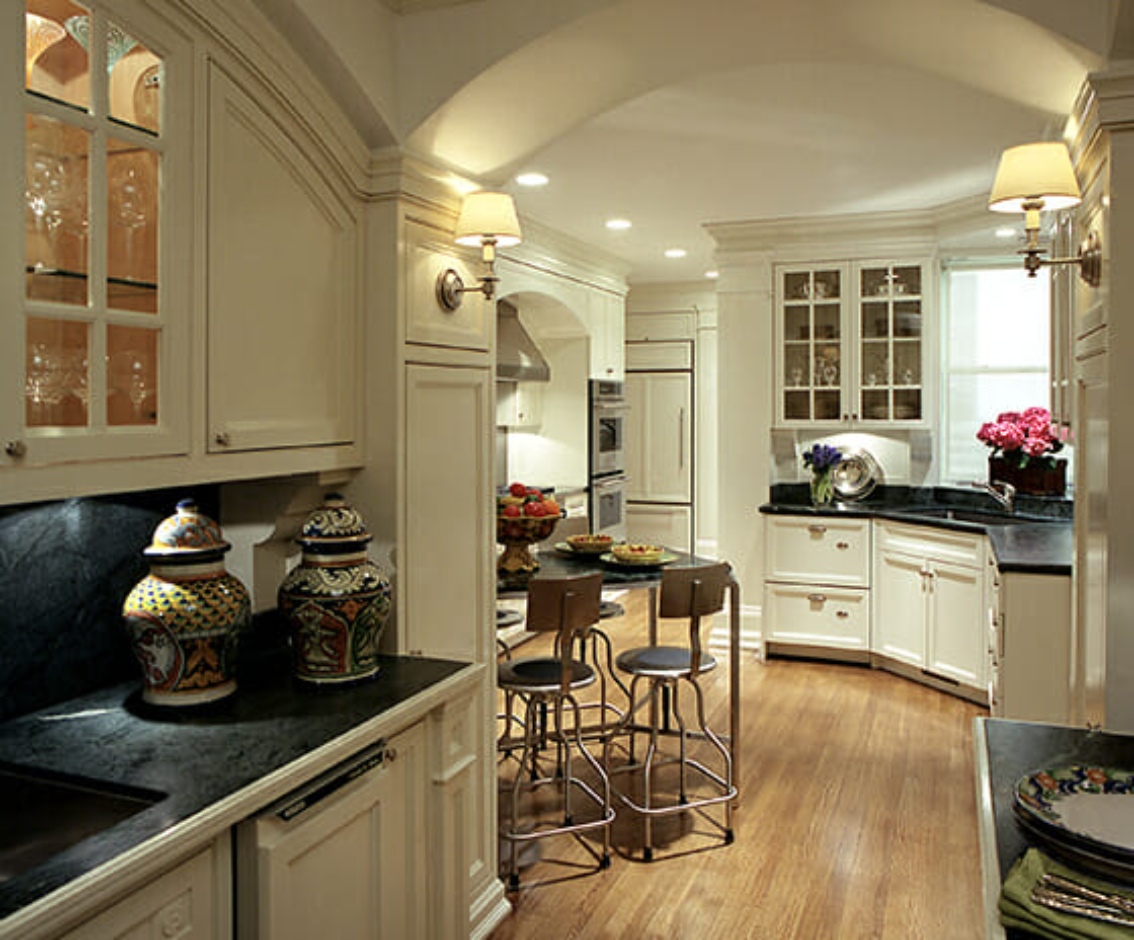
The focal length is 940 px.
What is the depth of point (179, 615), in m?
1.821
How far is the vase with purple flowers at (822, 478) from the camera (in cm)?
548.4
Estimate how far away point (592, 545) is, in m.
3.789
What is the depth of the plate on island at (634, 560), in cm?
359.8
